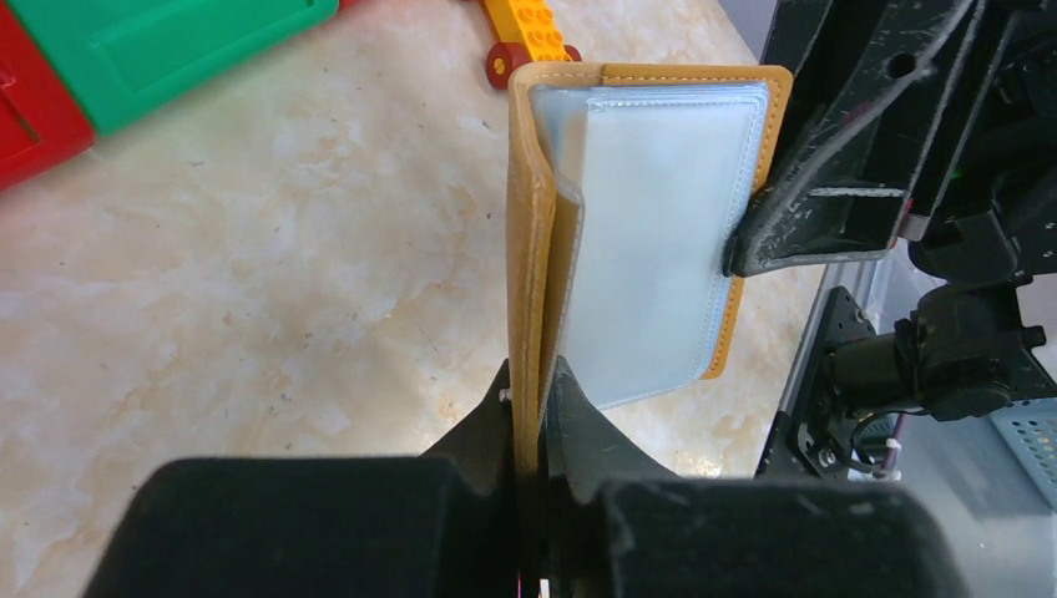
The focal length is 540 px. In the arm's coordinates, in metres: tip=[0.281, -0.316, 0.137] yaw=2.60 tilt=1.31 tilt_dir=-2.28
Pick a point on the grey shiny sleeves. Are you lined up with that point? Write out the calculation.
Grey shiny sleeves: at (650, 223)
Spot straight below the gripper: (388, 427)
Error right in the image ≈ 0.012 m
Error up in the image ≈ 0.033 m
Image right, in the arm's axes = (cos(yaw), sin(yaw)) = (cos(2.60), sin(2.60)) = (-0.857, 0.516)
Image up, in the arm's axes = (-sin(yaw), cos(yaw)) = (-0.516, -0.857)
Move = error right * image right + error up * image up = 0.012 * (-0.857, 0.516) + 0.033 * (-0.516, -0.857) = (-0.027, -0.022) m
Target = tip + move = (0.281, -0.316) + (-0.027, -0.022) = (0.254, -0.338) m
Distance to move = sqrt((-0.027)^2 + (-0.022)^2) = 0.035 m
Lined up (within 0.02 m)? 0.035 >= 0.02, so no
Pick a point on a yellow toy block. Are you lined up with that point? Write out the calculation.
Yellow toy block: at (529, 30)
Spot straight below the gripper: (388, 427)
Error right in the image ≈ 0.047 m
Error up in the image ≈ 0.237 m
Image right, in the arm's axes = (cos(yaw), sin(yaw)) = (cos(2.60), sin(2.60)) = (-0.857, 0.516)
Image up, in the arm's axes = (-sin(yaw), cos(yaw)) = (-0.516, -0.857)
Move = error right * image right + error up * image up = 0.047 * (-0.857, 0.516) + 0.237 * (-0.516, -0.857) = (-0.163, -0.179) m
Target = tip + move = (0.281, -0.316) + (-0.163, -0.179) = (0.118, -0.495) m
Distance to move = sqrt((-0.163)^2 + (-0.179)^2) = 0.242 m
Lined up (within 0.02 m)? 0.242 >= 0.02, so no
